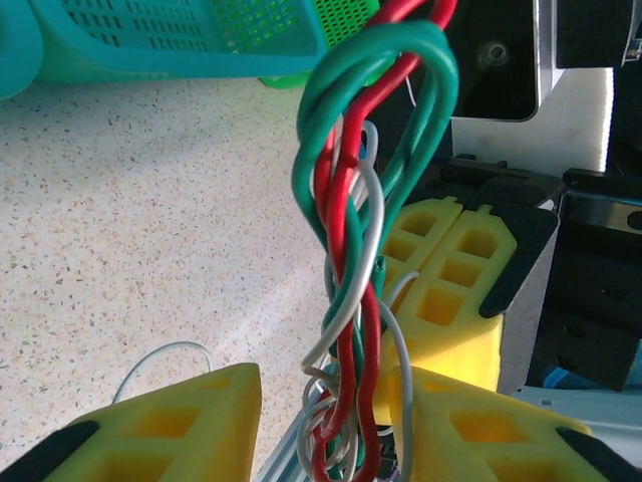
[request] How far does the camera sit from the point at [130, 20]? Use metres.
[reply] approximately 0.328m
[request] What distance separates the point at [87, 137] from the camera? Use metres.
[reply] approximately 0.284m
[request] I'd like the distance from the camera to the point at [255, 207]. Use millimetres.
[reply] approximately 416mm
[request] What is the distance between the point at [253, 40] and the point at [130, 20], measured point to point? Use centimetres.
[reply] approximately 11.3cm
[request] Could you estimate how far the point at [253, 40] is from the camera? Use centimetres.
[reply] approximately 39.0cm
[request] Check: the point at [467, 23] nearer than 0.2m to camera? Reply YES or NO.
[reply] YES
